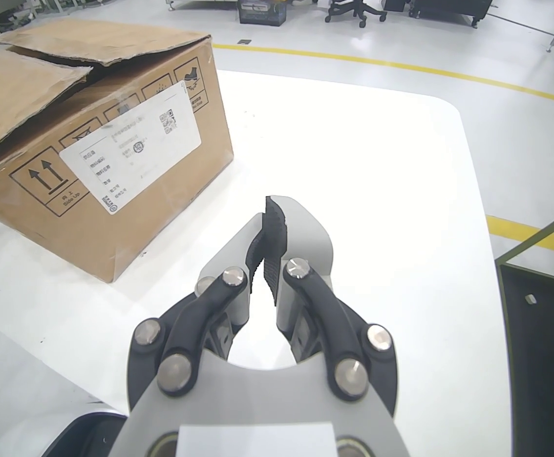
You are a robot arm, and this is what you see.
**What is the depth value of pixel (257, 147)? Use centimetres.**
37.2 cm

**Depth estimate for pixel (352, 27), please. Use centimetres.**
226.7 cm

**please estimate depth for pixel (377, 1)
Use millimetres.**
2650 mm

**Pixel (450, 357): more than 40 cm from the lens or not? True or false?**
False

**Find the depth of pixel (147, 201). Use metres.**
0.251 m

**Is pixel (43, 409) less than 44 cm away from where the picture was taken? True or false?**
False

